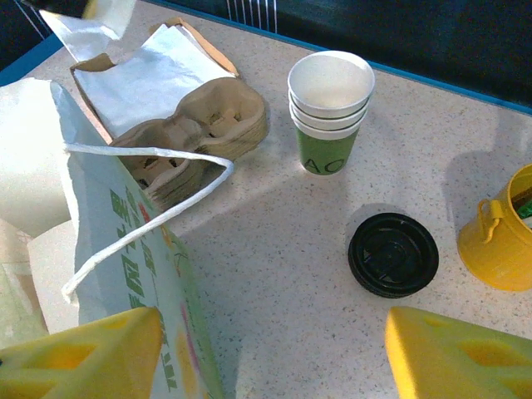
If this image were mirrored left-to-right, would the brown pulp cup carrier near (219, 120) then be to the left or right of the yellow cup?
Right.
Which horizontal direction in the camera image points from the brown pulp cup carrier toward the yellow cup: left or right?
Right.
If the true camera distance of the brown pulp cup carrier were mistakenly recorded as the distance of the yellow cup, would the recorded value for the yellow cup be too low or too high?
Too high.
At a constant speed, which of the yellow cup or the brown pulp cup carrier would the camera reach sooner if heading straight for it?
The yellow cup.
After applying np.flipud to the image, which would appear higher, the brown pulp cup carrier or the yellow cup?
The yellow cup.
